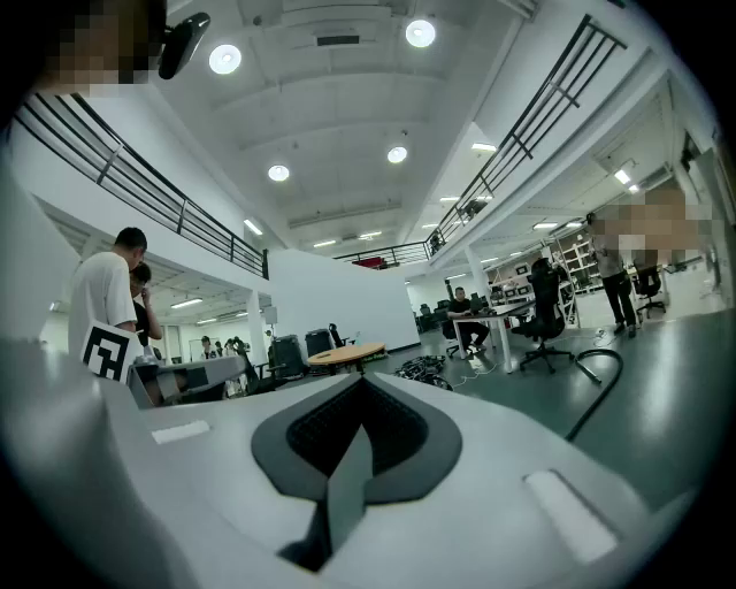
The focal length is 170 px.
As for the spot at pixel (413, 319) and the spot at pixel (308, 346), the farther away is the spot at pixel (413, 319).
The offset in depth of the spot at pixel (481, 186) relative to the spot at pixel (491, 371) is 1.3 m.
Measured from the camera, the farther of the spot at pixel (457, 342) and the spot at pixel (277, 324) is the spot at pixel (277, 324).
The camera sees the spot at pixel (480, 362) at a depth of 2.0 m.
The distance from the spot at pixel (457, 342) to the spot at pixel (480, 362) is 1.2 m.
